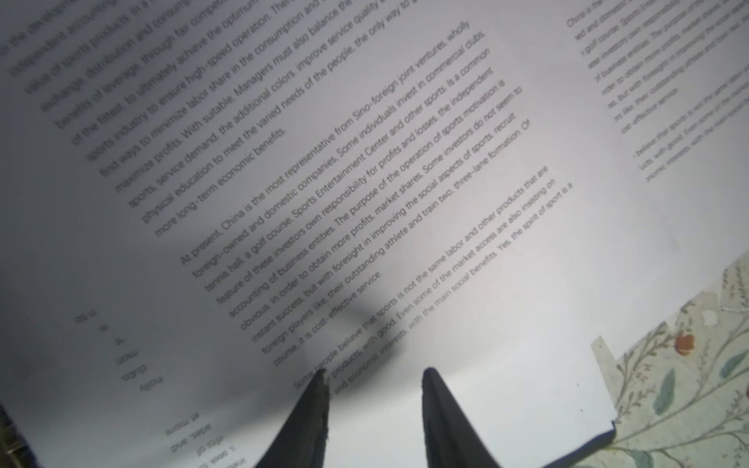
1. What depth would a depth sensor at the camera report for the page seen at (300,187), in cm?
10.2
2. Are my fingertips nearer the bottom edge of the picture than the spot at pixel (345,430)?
no
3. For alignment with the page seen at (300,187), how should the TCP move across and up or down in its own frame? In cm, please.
2.7 to the left; 5.7 up
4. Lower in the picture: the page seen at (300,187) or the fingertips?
the fingertips
